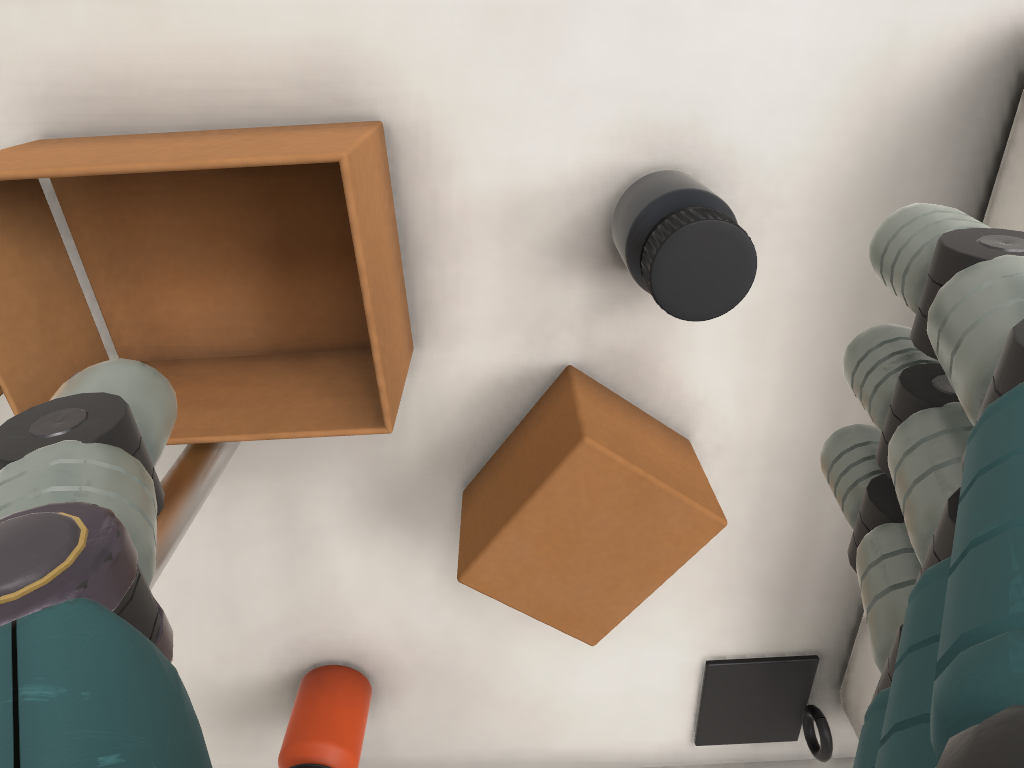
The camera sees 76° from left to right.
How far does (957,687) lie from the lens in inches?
2.51

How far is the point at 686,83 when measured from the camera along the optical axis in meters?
0.351

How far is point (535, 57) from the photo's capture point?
343 mm

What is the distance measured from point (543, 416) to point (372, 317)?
5.96 inches

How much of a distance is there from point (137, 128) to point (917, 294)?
380 millimetres

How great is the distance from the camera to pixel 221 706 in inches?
23.52

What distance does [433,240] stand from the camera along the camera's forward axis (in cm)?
39.0

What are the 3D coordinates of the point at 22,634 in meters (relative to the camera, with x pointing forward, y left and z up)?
(0.102, 0.077, -0.039)

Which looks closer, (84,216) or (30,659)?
(30,659)

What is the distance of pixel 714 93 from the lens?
0.353 m

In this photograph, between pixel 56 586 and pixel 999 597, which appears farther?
pixel 56 586

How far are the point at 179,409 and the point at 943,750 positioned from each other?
14.80 inches

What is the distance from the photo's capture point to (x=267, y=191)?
1.213ft

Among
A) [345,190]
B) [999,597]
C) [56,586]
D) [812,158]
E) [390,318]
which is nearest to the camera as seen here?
[999,597]

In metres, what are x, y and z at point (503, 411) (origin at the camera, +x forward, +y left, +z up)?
(0.449, 0.006, -0.019)

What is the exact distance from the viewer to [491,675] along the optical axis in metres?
0.584

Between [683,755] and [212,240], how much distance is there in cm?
63.0

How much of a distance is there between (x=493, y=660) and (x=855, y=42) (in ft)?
1.710

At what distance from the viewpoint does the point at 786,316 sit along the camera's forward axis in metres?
0.419

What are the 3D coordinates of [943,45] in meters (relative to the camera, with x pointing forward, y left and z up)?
(0.344, -0.228, 0.179)

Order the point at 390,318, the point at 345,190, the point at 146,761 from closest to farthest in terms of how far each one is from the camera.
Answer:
the point at 146,761 → the point at 345,190 → the point at 390,318

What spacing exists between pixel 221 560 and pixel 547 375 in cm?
29.9

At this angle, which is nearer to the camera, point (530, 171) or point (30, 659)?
point (30, 659)
